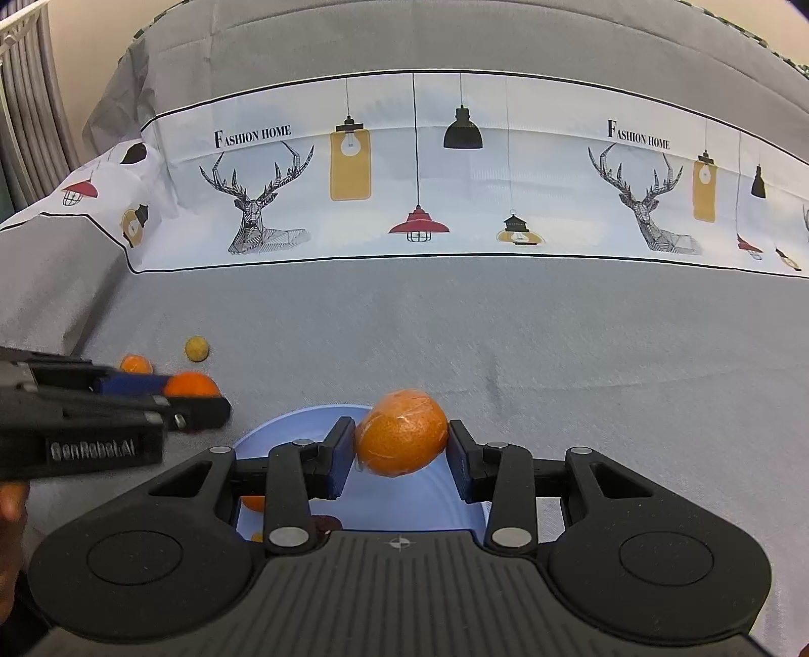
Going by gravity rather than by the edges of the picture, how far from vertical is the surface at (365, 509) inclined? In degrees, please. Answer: 89°.
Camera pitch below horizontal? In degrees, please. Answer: 44°.
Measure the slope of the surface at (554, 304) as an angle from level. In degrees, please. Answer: 0°.
